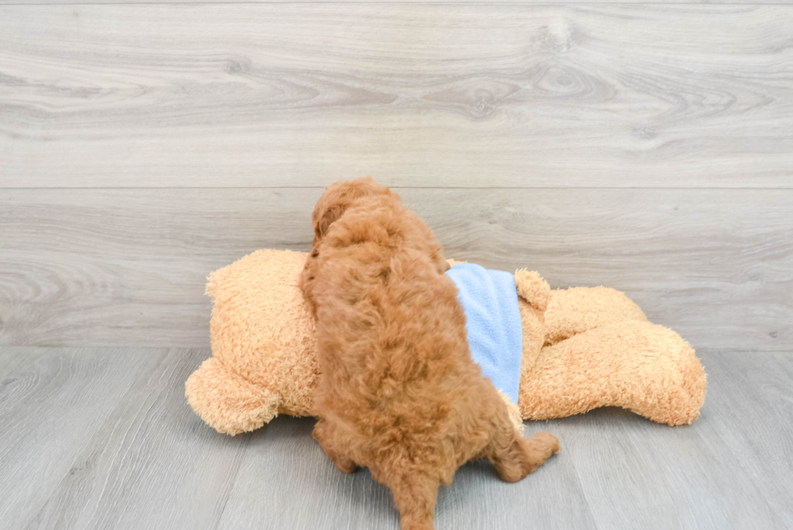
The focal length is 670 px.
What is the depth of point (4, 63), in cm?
91.2
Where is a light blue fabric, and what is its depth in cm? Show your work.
Location: (491, 323)
Endpoints: (475, 265), (514, 402)
Span in the image = √((514 - 475)² + (402 - 265)²) = 142 px
Real span ≈ 16.9 cm
Depth = focal length · real span / span in the image = 670 · 16.9 / 142 = 79.7 cm
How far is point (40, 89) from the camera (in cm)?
91.9
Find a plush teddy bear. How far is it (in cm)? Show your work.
Location: (549, 366)
Endpoints: (214, 342), (699, 366)
Span in the image = √((699 - 214)² + (366 - 342)²) = 486 px
Real span ≈ 60.2 cm
Depth = focal length · real span / span in the image = 670 · 60.2 / 486 = 83.0 cm
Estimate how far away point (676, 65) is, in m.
0.881
